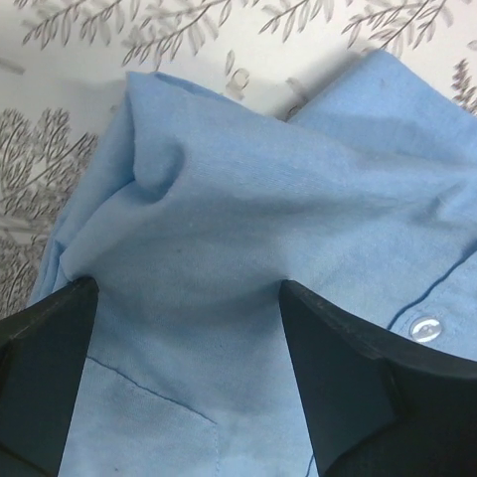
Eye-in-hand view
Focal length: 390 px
Suppose a hand presses on the camera-view left side of the button at column 426, row 328 and shoves it sideways; will the button at column 426, row 328 go away from the gripper or toward the gripper?
Options: away from the gripper | toward the gripper
away from the gripper
Within the frame, could more equal-width items be lined up side by side to the right of the button at column 426, row 328 than to its left?
Options: no | yes
no
